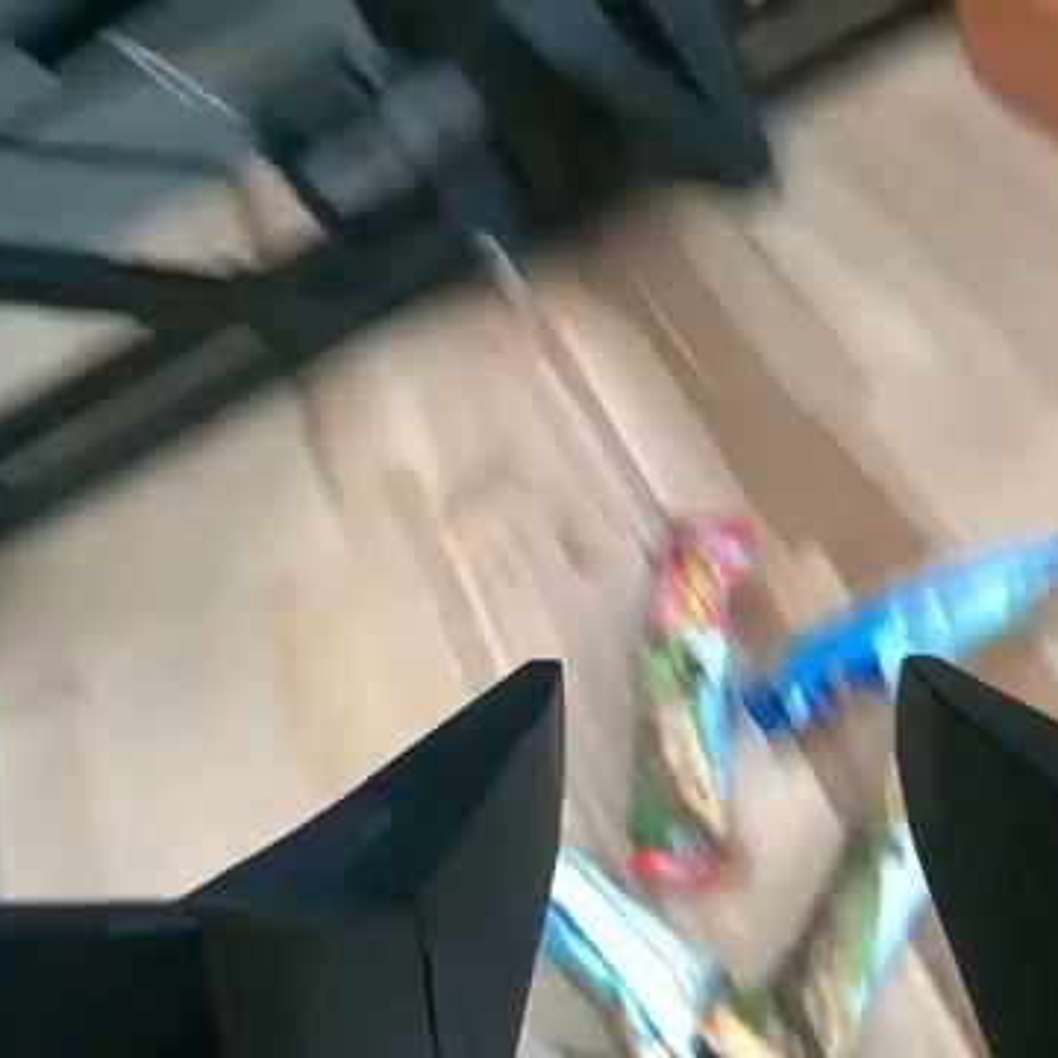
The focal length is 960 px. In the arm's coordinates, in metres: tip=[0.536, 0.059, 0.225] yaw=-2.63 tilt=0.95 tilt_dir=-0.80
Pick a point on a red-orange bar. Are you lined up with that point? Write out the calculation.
Red-orange bar: at (692, 706)
Spot straight below the gripper: (918, 954)
Gap right in the image: about -0.062 m
Gap up in the image: about 0.076 m
Image right, in the arm's axes = (cos(yaw), sin(yaw)) = (cos(-2.63), sin(-2.63)) = (-0.872, -0.490)
Image up, in the arm's axes = (-sin(yaw), cos(yaw)) = (0.490, -0.872)
Move = gap right * image right + gap up * image up = -0.062 * (-0.872, -0.490) + 0.076 * (0.490, -0.872) = (0.091, -0.036) m
New position = tip + move = (0.536, 0.059) + (0.091, -0.036) = (0.627, 0.023) m
Distance to move = sqrt(0.091^2 + (-0.036)^2) = 0.098 m
Lined up (within 0.02 m)? 0.098 >= 0.02, so no
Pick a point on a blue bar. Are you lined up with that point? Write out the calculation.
Blue bar: at (933, 618)
Spot straight below the gripper: (918, 954)
Gap right in the image: about 0.019 m
Gap up in the image: about 0.098 m
Image right, in the arm's axes = (cos(yaw), sin(yaw)) = (cos(-2.63), sin(-2.63)) = (-0.872, -0.490)
Image up, in the arm's axes = (-sin(yaw), cos(yaw)) = (0.490, -0.872)
Move = gap right * image right + gap up * image up = 0.019 * (-0.872, -0.490) + 0.098 * (0.490, -0.872) = (0.031, -0.095) m
New position = tip + move = (0.536, 0.059) + (0.031, -0.095) = (0.567, -0.036) m
Distance to move = sqrt(0.031^2 + (-0.095)^2) = 0.100 m
Lined up (within 0.02 m)? 0.100 >= 0.02, so no
